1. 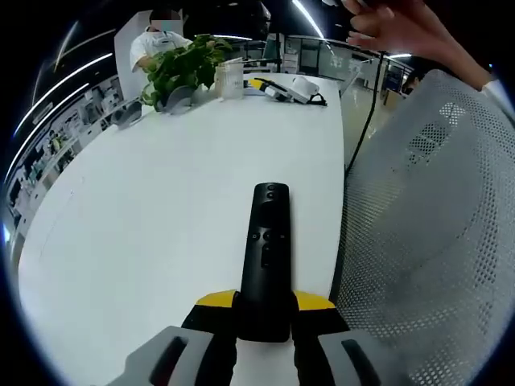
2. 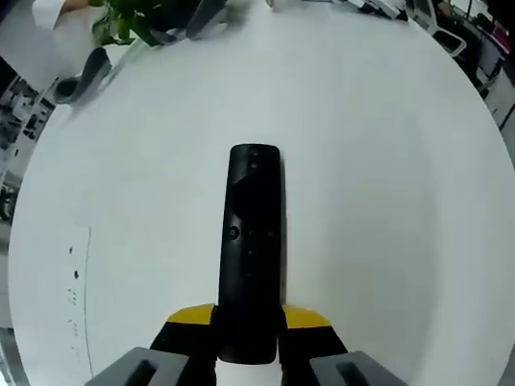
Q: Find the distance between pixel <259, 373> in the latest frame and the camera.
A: 110 millimeters
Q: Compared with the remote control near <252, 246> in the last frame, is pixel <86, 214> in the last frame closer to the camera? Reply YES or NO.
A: NO
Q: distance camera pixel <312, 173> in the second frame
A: 155 millimeters
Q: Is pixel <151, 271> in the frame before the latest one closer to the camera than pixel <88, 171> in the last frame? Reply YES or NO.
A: YES
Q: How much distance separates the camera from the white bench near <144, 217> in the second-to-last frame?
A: 174 millimeters
